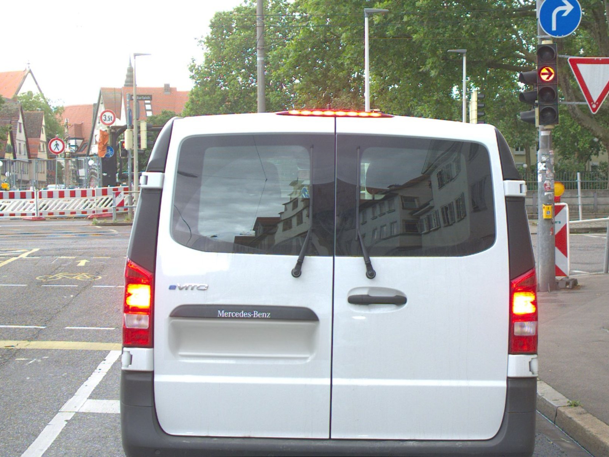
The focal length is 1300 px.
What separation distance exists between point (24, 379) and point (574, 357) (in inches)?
182

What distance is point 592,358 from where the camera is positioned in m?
11.2

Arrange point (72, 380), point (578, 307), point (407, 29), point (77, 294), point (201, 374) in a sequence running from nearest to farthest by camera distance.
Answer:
point (201, 374) < point (72, 380) < point (578, 307) < point (77, 294) < point (407, 29)

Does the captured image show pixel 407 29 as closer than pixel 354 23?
Yes

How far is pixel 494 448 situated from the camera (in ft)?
18.1

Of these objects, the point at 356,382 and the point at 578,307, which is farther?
the point at 578,307

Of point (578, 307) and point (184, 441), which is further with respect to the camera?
point (578, 307)

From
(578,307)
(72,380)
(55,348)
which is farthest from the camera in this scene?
(578,307)

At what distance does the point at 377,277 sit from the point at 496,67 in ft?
145

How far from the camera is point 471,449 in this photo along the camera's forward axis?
5.48m

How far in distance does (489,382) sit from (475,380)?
0.09 m

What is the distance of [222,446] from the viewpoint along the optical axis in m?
5.46

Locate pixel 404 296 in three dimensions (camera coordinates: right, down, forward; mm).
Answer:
(419, 283, 5460)

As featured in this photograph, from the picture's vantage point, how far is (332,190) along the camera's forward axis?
18.1ft

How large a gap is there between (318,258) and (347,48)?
1751 inches

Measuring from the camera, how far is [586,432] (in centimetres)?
806

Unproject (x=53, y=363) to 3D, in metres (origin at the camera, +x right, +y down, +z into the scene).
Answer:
(-2.13, 1.13, 11.08)

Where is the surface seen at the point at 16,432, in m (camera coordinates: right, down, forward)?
(-1.80, 1.26, 8.17)

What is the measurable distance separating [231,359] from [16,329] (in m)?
8.24

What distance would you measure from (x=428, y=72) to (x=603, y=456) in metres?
42.9

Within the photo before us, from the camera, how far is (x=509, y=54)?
49.1 meters

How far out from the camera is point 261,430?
215 inches

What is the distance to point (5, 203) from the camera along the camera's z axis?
41.2 m
